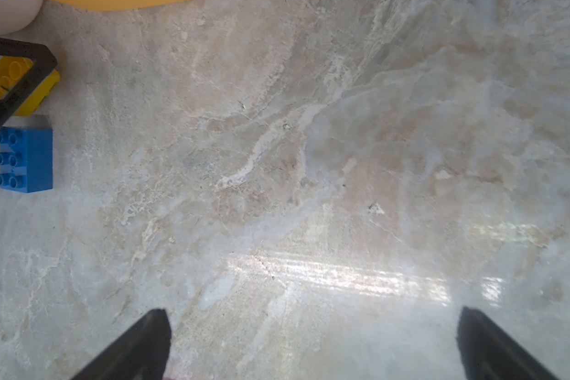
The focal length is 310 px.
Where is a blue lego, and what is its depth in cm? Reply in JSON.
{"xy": [24, 157], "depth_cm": 24.2}
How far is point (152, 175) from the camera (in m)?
0.232
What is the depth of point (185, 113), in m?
0.221
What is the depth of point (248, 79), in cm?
20.6
